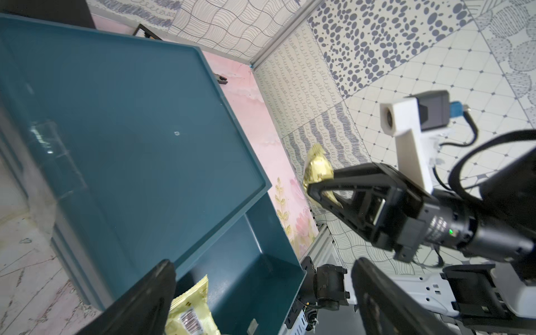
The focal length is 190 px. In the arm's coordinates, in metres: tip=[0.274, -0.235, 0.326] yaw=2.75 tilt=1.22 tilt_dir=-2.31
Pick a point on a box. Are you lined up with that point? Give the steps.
Box: pixel (130, 116)
Spot straight below the gripper: (188, 282)
Error right in the picture ≈ -0.082 m
Error up in the picture ≈ 0.108 m
Picture right, in the arm's axes = (cos(yaw), sin(yaw)) = (cos(2.75), sin(2.75)) = (-0.924, 0.382)
Picture up, in the arm's axes = (-sin(yaw), cos(yaw)) = (-0.382, -0.924)
Move = error right × picture right + error up × picture up = -0.082 × (-0.924, 0.382) + 0.108 × (-0.382, -0.924) = (0.035, -0.131) m
Goal = tip + move = (0.274, -0.235) + (0.035, -0.131) = (0.309, -0.366) m
Distance to move = √(0.035² + (-0.131)²) = 0.136 m
Lined up (within 0.02 m)? 0.136 ≥ 0.02, so no
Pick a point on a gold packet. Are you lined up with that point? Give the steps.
Gold packet: pixel (317, 168)
Spot straight below the gripper: (188, 282)
Error right in the picture ≈ 0.080 m
Error up in the picture ≈ 0.097 m
Picture right, in the arm's axes = (cos(yaw), sin(yaw)) = (cos(2.75), sin(2.75)) = (-0.924, 0.382)
Picture up, in the arm's axes = (-sin(yaw), cos(yaw)) = (-0.382, -0.924)
Move = error right × picture right + error up × picture up = 0.080 × (-0.924, 0.382) + 0.097 × (-0.382, -0.924) = (-0.111, -0.059) m
Goal = tip + move = (0.274, -0.235) + (-0.111, -0.059) = (0.163, -0.294) m
Distance to move = √((-0.111)² + (-0.059)²) = 0.126 m
Lined up (within 0.02 m)? 0.126 ≥ 0.02, so no
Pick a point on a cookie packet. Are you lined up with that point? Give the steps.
Cookie packet: pixel (192, 308)
Spot straight below the gripper: (188, 282)
Error right in the picture ≈ 0.032 m
Error up in the picture ≈ -0.016 m
Picture right, in the arm's axes = (cos(yaw), sin(yaw)) = (cos(2.75), sin(2.75)) = (-0.924, 0.382)
Picture up, in the arm's axes = (-sin(yaw), cos(yaw)) = (-0.382, -0.924)
Move = error right × picture right + error up × picture up = 0.032 × (-0.924, 0.382) + (-0.016) × (-0.382, -0.924) = (-0.023, 0.027) m
Goal = tip + move = (0.274, -0.235) + (-0.023, 0.027) = (0.251, -0.208) m
Distance to move = √((-0.023)² + 0.027²) = 0.035 m
Lined up (within 0.02 m)? 0.035 ≥ 0.02, so no
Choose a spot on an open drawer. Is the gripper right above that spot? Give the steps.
Open drawer: pixel (269, 232)
Spot straight below the gripper: (188, 282)
Error right in the picture ≈ 0.127 m
Error up in the picture ≈ 0.070 m
Picture right, in the arm's axes = (cos(yaw), sin(yaw)) = (cos(2.75), sin(2.75)) = (-0.924, 0.382)
Picture up, in the arm's axes = (-sin(yaw), cos(yaw)) = (-0.382, -0.924)
Move = error right × picture right + error up × picture up = 0.127 × (-0.924, 0.382) + 0.070 × (-0.382, -0.924) = (-0.144, -0.016) m
Goal = tip + move = (0.274, -0.235) + (-0.144, -0.016) = (0.130, -0.251) m
Distance to move = √((-0.144)² + (-0.016)²) = 0.145 m
Lined up (within 0.02 m)? 0.145 ≥ 0.02, so no
